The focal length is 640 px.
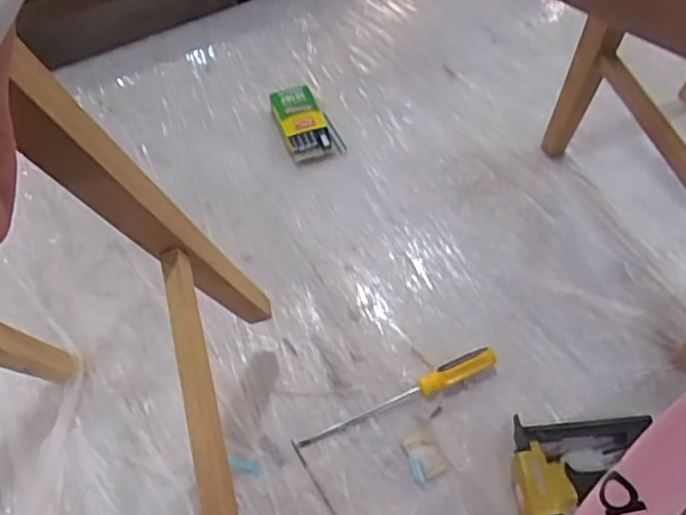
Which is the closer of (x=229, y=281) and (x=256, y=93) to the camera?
(x=229, y=281)

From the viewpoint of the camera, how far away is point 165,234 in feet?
2.02

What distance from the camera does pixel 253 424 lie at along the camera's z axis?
0.85 metres

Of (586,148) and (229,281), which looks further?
(586,148)

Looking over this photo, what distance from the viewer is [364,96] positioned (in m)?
1.22

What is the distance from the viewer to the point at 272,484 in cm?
81.1

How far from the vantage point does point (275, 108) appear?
3.700 ft

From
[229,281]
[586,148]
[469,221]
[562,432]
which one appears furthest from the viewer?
[586,148]

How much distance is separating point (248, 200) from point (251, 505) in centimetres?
48.1

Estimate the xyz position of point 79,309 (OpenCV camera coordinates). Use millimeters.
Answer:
(-385, 76, 943)

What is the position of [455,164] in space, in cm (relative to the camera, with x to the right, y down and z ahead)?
(19.5, -16.1, 109.5)

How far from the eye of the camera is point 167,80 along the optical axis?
48.59 inches

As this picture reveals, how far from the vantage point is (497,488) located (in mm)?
801

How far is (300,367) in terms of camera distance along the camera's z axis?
896 millimetres

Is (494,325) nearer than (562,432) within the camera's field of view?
No

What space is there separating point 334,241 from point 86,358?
401mm

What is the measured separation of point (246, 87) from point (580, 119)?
0.60 metres

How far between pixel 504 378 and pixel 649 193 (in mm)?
441

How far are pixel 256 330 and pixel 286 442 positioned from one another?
0.17 m

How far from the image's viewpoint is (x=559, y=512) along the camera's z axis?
0.77 meters

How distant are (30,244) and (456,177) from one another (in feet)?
2.27

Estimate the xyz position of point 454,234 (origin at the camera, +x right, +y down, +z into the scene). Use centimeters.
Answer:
(17.7, -3.6, 100.7)

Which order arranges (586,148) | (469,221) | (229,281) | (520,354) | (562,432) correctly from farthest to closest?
(586,148)
(469,221)
(520,354)
(562,432)
(229,281)
